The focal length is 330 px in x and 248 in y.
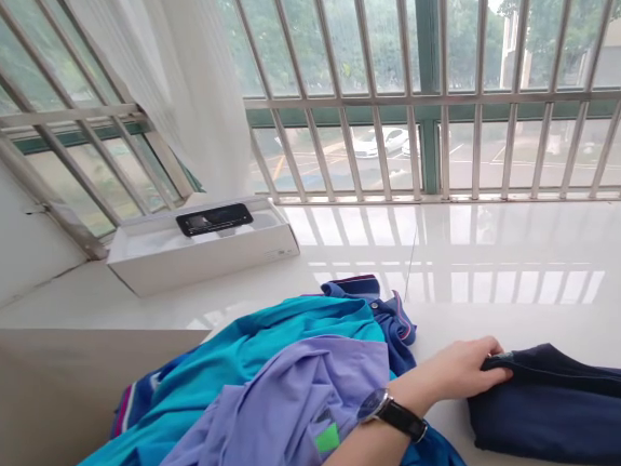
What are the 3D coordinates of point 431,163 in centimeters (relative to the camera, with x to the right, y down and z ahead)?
(39.1, -31.0, 106.0)

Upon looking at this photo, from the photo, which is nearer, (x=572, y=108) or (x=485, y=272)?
(x=572, y=108)

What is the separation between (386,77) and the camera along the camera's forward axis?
975 mm

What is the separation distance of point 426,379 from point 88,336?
0.743 metres

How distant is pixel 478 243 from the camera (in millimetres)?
1168

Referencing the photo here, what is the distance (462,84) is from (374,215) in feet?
2.083

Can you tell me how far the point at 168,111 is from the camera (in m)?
1.155

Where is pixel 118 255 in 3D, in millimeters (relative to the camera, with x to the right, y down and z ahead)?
(-390, 66, 938)

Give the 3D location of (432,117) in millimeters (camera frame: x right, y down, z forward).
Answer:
(352, -457, 944)

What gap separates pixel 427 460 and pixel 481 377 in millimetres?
111

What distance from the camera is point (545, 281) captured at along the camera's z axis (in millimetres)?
1194

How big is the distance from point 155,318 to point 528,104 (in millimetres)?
1128

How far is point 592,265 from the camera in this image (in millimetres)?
1026

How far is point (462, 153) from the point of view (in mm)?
984

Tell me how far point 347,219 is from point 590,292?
3.594ft

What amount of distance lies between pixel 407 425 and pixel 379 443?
0.037m

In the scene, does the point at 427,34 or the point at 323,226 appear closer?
the point at 427,34

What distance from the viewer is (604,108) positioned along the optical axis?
0.722m

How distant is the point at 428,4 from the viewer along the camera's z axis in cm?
78.4

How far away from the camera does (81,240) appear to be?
45.21 inches
